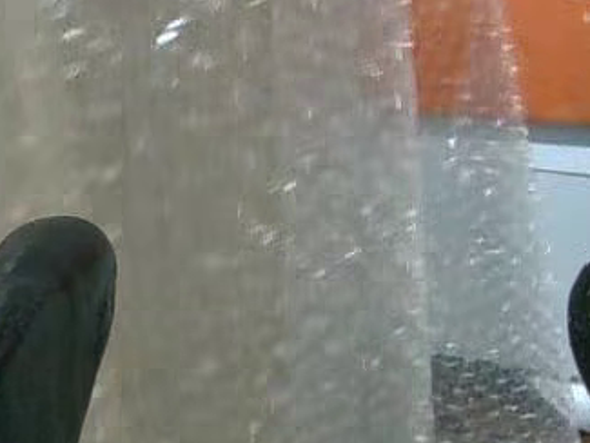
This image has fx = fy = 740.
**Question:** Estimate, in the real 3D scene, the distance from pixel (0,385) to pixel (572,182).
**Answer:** 36.5 cm

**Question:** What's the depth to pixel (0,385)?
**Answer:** 6.3 cm

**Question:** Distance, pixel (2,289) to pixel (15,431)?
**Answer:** 1.4 cm

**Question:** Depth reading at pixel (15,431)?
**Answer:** 6.6 cm

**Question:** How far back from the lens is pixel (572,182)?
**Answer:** 38.4 cm

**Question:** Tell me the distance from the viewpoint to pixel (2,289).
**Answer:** 7.3 cm

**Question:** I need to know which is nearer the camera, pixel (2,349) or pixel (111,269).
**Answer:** Pixel (2,349)

